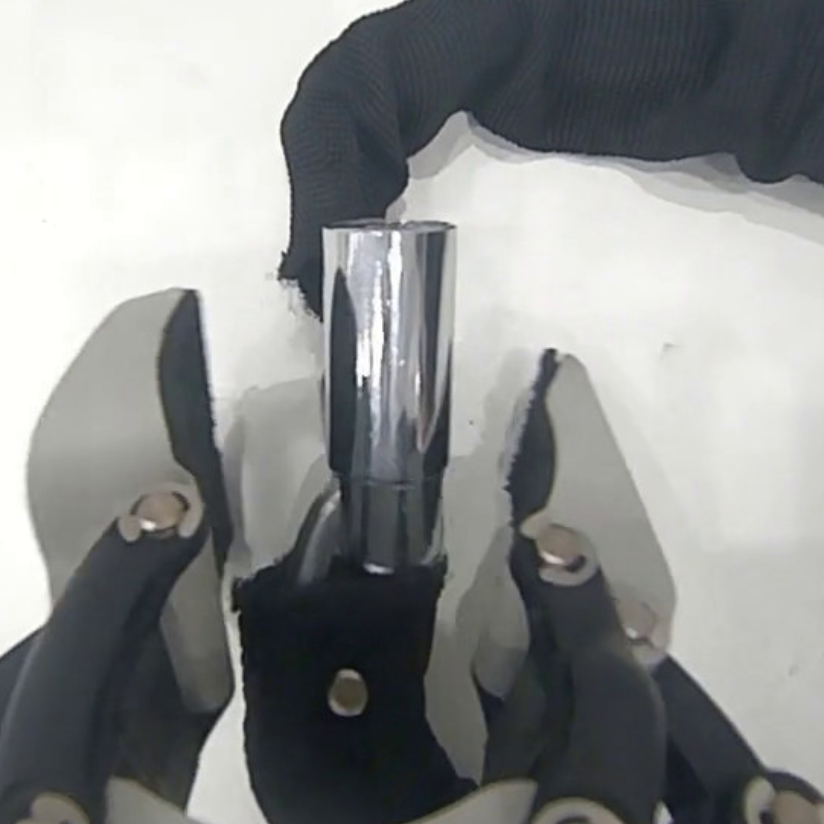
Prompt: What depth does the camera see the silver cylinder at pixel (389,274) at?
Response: 10.2 cm.

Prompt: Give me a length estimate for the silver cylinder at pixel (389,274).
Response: 4.8 cm.

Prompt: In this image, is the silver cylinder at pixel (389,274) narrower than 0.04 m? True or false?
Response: True.

